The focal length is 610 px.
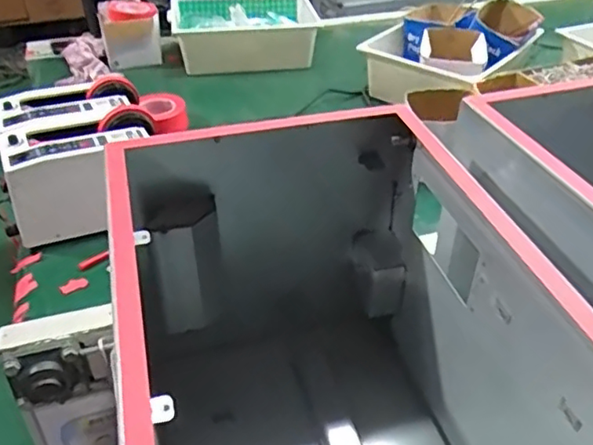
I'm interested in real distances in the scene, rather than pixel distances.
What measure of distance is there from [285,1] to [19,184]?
3.383 feet

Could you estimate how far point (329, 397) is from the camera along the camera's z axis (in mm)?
751

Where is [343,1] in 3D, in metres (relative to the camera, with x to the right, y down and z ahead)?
(0.165, -0.772, 2.128)

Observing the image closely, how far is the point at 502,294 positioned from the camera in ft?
1.64

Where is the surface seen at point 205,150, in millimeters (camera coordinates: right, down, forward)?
(-88, -70, 595)

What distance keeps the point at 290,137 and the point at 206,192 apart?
0.10m

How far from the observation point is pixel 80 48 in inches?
61.91

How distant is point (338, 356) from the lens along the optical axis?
2.562 ft

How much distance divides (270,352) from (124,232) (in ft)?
1.22

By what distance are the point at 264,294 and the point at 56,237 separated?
36.5 centimetres

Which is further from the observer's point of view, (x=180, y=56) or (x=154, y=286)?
(x=180, y=56)

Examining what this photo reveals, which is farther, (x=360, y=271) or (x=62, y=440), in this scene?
(x=62, y=440)

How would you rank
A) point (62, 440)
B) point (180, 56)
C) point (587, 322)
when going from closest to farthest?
1. point (587, 322)
2. point (62, 440)
3. point (180, 56)

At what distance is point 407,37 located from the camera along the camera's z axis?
1.42 metres

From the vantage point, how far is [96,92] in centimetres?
104.0

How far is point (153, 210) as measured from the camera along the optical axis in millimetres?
600

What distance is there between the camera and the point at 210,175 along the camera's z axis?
0.63 metres

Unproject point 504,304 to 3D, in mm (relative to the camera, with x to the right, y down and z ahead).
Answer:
(171, 67, 500)

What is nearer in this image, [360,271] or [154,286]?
[154,286]

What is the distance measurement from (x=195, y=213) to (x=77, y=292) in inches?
13.83

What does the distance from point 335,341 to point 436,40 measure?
0.80m

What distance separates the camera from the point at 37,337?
0.79m

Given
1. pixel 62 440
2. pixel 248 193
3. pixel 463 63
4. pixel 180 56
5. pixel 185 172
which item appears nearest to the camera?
pixel 185 172
